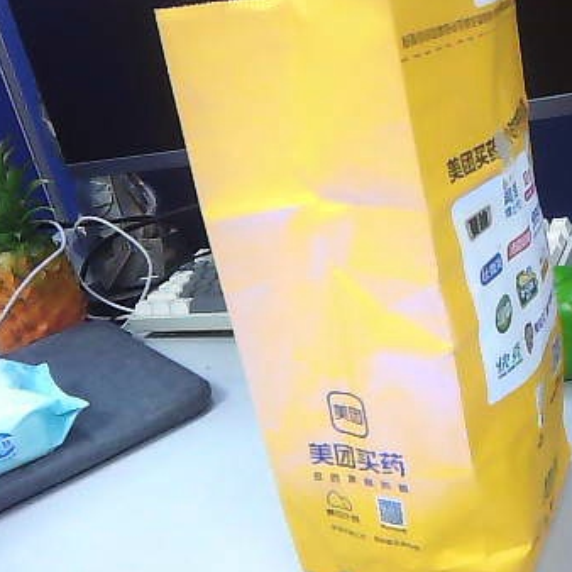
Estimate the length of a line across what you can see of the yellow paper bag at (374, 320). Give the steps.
Real span: about 13.6 cm
Endpoints: (239, 347), (550, 287)
Apparent span = sqrt((550 - 239)^2 + (347 - 287)^2) = 317 px
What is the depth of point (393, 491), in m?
0.316
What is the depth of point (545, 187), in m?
0.747
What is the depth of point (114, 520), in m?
0.493
